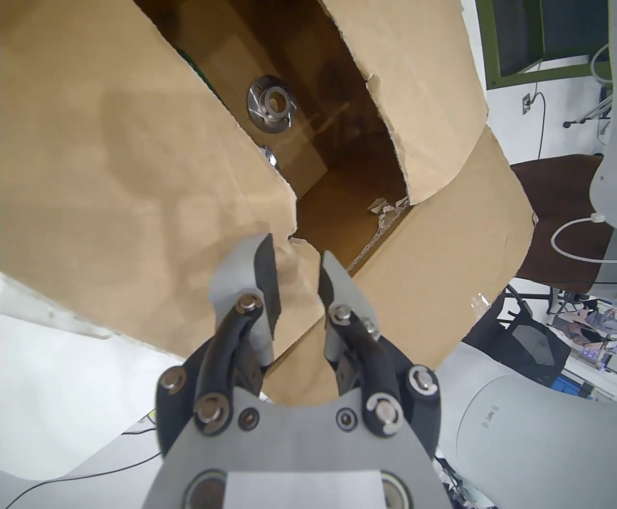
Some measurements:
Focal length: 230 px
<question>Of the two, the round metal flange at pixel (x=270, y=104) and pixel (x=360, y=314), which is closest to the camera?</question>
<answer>pixel (x=360, y=314)</answer>
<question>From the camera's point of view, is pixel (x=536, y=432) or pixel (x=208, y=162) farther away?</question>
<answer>pixel (x=536, y=432)</answer>
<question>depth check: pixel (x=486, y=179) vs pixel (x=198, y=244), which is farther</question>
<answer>pixel (x=486, y=179)</answer>
